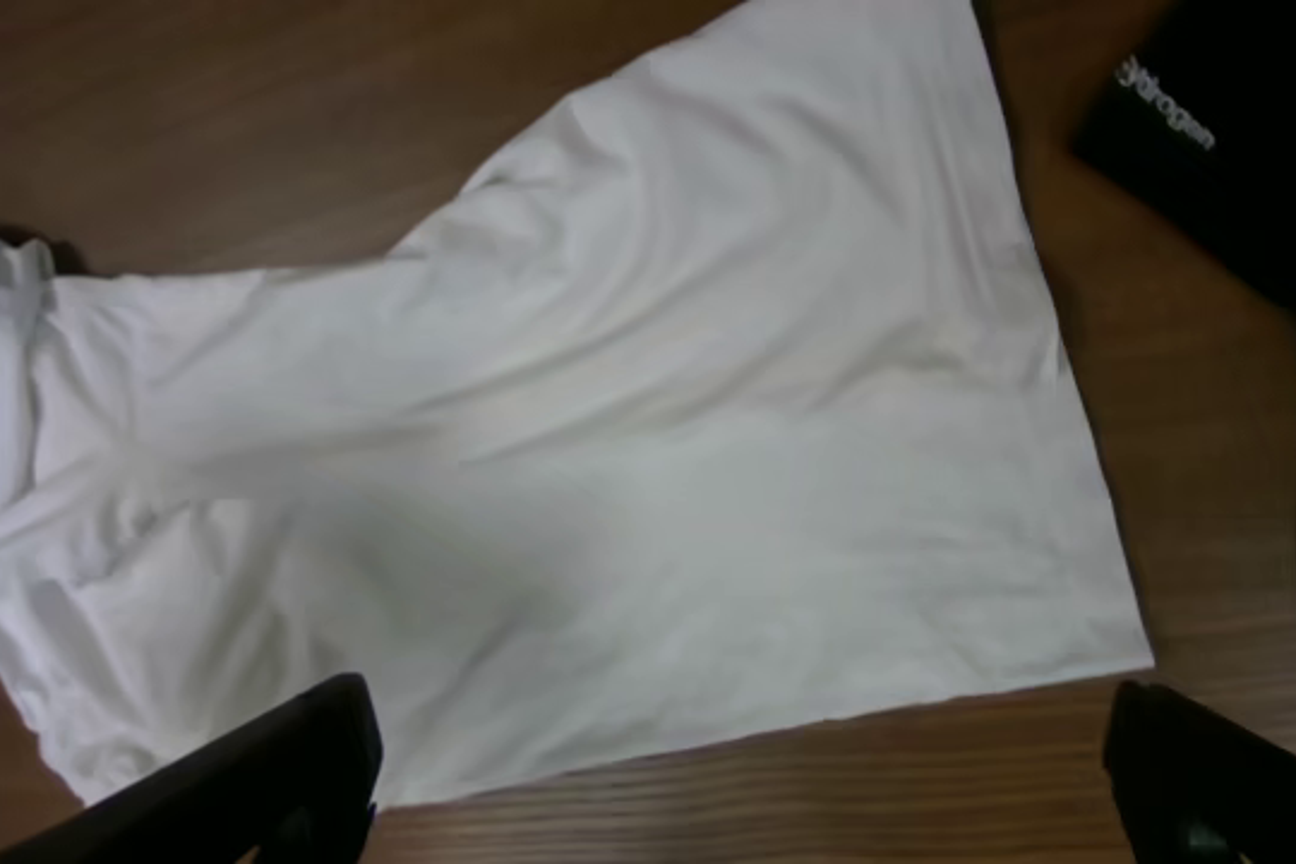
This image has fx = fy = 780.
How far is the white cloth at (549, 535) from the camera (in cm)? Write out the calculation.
True size ≈ 30.8 cm
Endpoints: (480, 171), (592, 762)
Apparent size = √((592 - 480)² + (762 - 171)²) = 602 px
Depth = focal length × true size / apparent size = 780 × 30.8 / 602 = 39.9 cm
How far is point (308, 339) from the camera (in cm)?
41.2
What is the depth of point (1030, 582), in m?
0.345
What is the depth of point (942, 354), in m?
0.340
